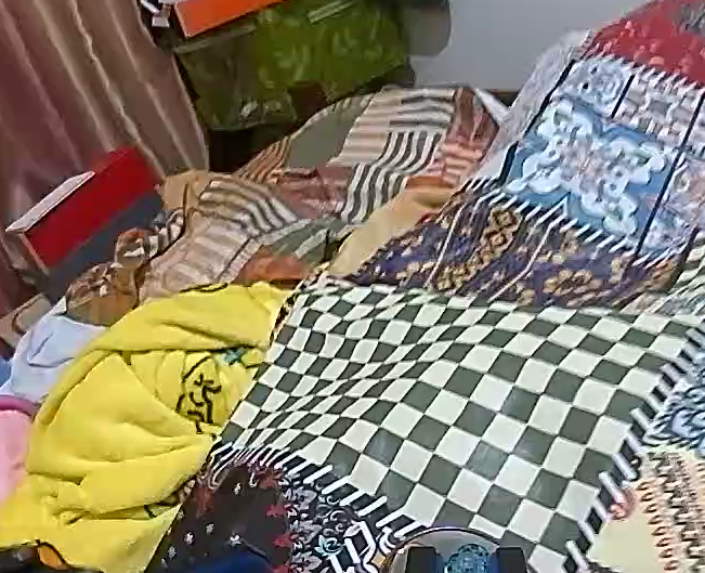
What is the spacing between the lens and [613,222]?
484 mm

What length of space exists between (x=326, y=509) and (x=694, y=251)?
0.318 m

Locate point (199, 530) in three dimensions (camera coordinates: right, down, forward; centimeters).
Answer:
(-8.9, 13.3, 35.3)

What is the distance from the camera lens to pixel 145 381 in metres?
0.516

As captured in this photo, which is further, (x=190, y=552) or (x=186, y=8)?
(x=186, y=8)

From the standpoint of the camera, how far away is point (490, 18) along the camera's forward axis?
158.3 cm

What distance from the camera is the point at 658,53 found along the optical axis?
1.853 ft

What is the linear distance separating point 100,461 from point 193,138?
1498 millimetres

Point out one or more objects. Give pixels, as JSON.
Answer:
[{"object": "blue-beaded bracelet", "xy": [469, 569]}]

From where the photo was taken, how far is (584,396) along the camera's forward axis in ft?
0.877

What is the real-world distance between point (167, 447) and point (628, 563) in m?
0.363

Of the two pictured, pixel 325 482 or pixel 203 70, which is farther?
pixel 203 70

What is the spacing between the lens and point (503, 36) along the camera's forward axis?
5.231 ft

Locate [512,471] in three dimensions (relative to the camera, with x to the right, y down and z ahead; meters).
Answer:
(0.066, 0.076, 0.264)

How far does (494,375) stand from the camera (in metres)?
0.295

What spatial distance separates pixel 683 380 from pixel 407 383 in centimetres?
12.7

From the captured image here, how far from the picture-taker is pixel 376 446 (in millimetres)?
292

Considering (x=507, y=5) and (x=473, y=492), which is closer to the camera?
(x=473, y=492)
